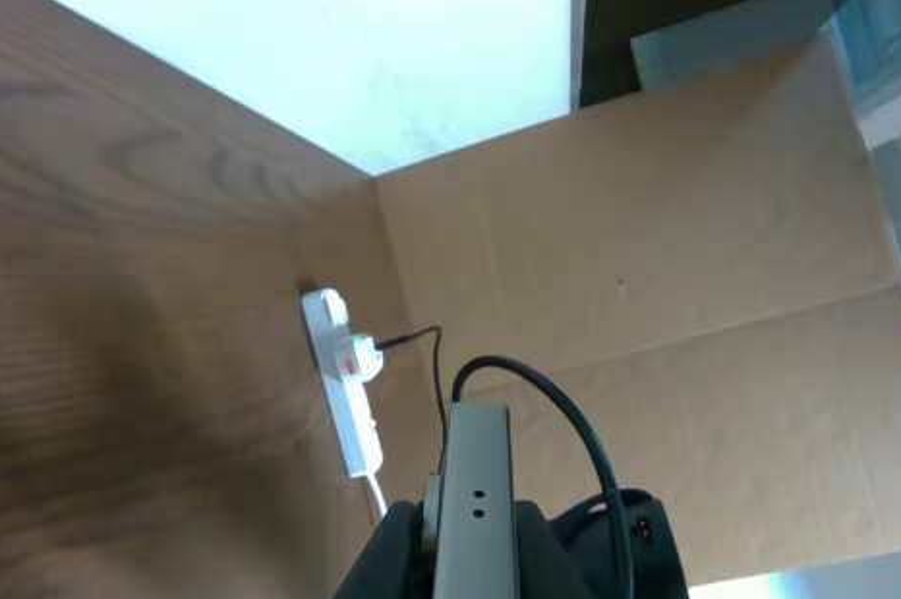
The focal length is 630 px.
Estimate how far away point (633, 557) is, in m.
0.261
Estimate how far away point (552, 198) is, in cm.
104.4
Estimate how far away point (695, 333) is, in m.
1.010
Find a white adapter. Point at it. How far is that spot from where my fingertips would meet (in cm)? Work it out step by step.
Where the fingertips would meet: pixel (459, 535), depth ~ 9.5 cm
White adapter: pixel (347, 352), depth ~ 65.6 cm
Ahead = object depth - fingertip depth = 65.6 - 9.5 = 56.1 cm
Right of the fingertips ~ -12.3 cm
Down from the fingertips ~ 0.7 cm
Distance = sqrt(ahead**2 + right**2 + down**2) = sqrt(56.1**2 + (-12.3)**2 + 0.7**2) = 57.4 cm
